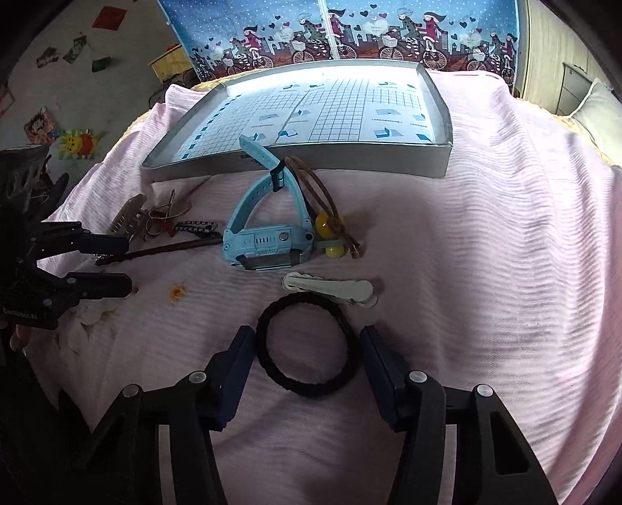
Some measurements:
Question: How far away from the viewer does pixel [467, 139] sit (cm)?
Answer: 17.3

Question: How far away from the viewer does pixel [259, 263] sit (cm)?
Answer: 14.4

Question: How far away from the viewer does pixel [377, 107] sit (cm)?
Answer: 22.0

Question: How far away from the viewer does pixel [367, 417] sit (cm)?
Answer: 9.2

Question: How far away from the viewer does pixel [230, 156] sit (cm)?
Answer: 19.2

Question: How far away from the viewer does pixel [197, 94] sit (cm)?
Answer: 36.7

